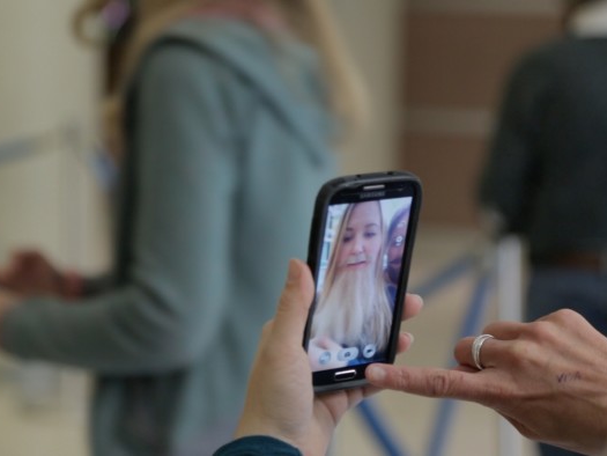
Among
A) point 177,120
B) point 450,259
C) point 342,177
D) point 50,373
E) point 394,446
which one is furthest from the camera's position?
point 450,259

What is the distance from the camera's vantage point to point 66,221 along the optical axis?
5731mm

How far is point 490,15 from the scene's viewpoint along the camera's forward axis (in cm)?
889

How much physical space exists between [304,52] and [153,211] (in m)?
0.37

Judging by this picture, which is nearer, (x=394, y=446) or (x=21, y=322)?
(x=21, y=322)

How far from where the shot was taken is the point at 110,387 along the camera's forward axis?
1812 mm

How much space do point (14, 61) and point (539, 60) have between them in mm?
2946

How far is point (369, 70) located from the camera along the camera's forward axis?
857 centimetres

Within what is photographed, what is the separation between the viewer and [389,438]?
2.92 meters

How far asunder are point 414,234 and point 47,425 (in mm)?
4079

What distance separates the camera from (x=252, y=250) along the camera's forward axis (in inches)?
71.0

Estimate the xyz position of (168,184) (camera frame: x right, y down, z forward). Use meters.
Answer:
(-0.16, -0.05, 1.70)

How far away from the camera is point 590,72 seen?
3143 mm

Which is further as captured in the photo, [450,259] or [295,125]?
[450,259]

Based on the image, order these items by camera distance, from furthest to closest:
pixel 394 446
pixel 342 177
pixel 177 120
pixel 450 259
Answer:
pixel 450 259 → pixel 394 446 → pixel 177 120 → pixel 342 177

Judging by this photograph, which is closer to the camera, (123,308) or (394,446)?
(123,308)

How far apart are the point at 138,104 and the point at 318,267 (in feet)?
2.51

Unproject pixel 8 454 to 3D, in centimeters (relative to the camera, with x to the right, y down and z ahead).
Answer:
(-98, 75, 466)

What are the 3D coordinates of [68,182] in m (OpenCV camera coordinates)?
(-0.92, -0.18, 5.50)

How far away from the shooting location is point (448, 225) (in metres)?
8.99

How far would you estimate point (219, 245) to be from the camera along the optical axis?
174 cm

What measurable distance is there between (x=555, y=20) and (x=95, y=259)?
3.36 metres

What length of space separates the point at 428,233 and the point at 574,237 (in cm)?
582
